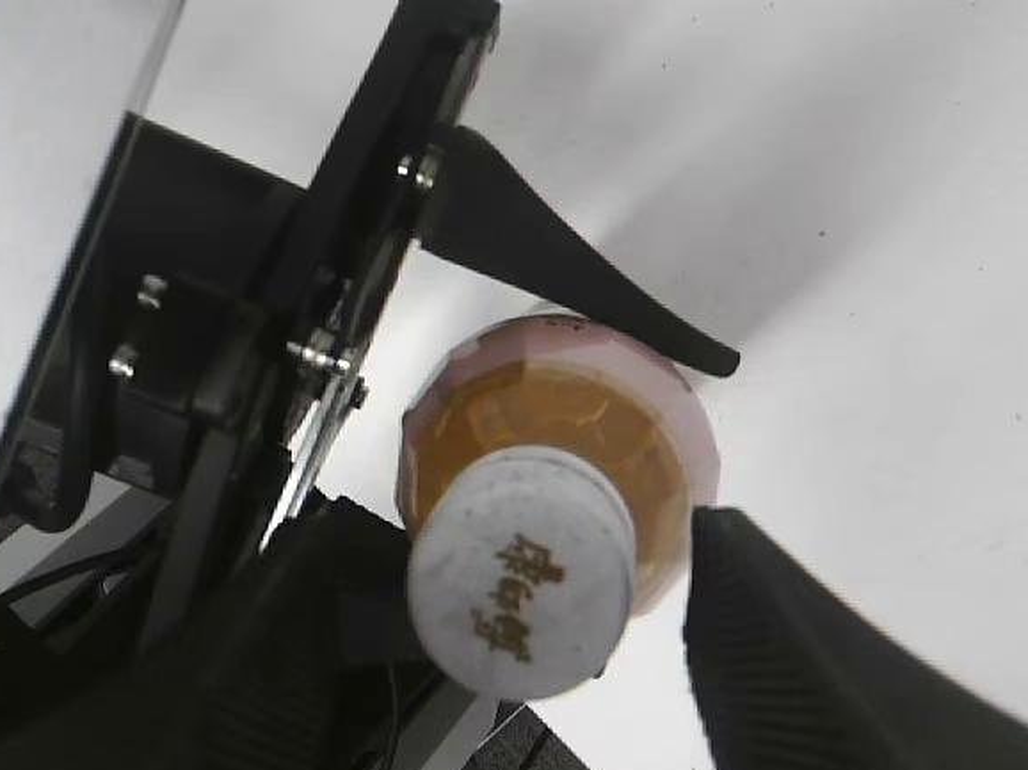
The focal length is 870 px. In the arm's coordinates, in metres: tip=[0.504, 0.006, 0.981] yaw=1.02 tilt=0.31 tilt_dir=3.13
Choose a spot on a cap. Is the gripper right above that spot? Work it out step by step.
Cap: pixel (520, 596)
Spot straight below the gripper: (515, 576)
Error right in the picture ≈ 0.003 m
Error up in the picture ≈ 0.002 m
Picture right, in the arm's axes = (cos(yaw), sin(yaw)) = (cos(1.02), sin(1.02)) = (0.523, 0.852)
Picture up, in the arm's axes = (-sin(yaw), cos(yaw)) = (-0.852, 0.523)
Move = error right * picture right + error up * picture up = 0.003 * (0.523, 0.852) + 0.002 * (-0.852, 0.523) = (0.000, 0.004) m
Goal = tip + move = (0.504, 0.006) + (0.000, 0.004) = (0.504, 0.010) m
Length of the move = sqrt(0.000^2 + 0.004^2) = 0.004 m
Lined up (within 0.02 m)? 0.004 < 0.02, so yes
